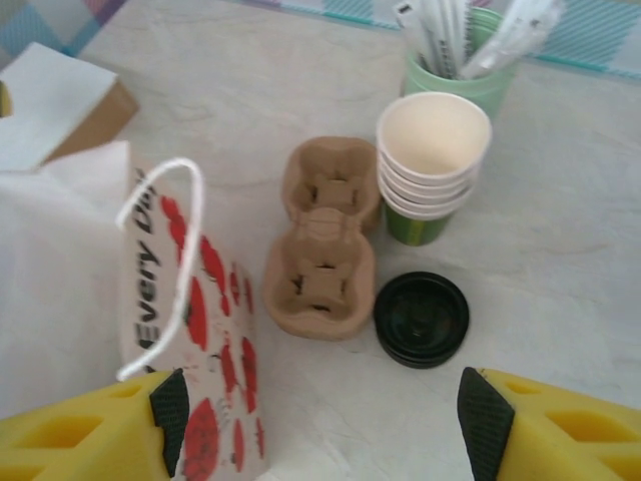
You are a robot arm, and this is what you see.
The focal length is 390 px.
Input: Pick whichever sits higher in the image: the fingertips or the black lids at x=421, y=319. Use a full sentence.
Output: In the image, the black lids at x=421, y=319 appears higher than the fingertips.
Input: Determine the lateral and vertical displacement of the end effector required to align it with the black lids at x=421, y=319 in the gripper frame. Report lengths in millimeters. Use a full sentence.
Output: The sideways and vertical offset from the gripper's axis to the black lids at x=421, y=319 is 101 mm right and 167 mm down.
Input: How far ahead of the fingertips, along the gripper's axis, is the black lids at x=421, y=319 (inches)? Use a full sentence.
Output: The gripper's remaining advance to be level with the black lids at x=421, y=319 is 9.7 in.
